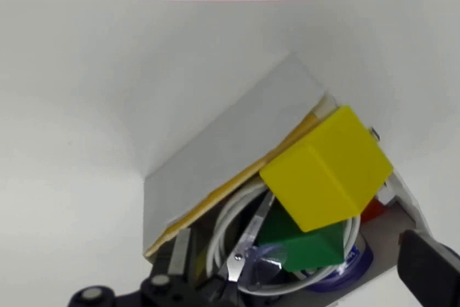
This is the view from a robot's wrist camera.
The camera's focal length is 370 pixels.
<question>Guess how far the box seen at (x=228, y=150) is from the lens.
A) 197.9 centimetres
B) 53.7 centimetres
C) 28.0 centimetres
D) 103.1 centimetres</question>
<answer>C</answer>
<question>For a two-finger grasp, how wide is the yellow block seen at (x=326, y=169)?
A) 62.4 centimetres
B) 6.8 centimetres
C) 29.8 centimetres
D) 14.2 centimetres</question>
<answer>B</answer>
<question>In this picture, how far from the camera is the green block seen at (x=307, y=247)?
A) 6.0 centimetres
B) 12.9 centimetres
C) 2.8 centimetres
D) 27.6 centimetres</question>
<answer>D</answer>
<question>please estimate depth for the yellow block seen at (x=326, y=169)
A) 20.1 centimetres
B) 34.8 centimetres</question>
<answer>A</answer>
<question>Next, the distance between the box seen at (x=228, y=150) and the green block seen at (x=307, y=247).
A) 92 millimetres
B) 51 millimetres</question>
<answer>A</answer>
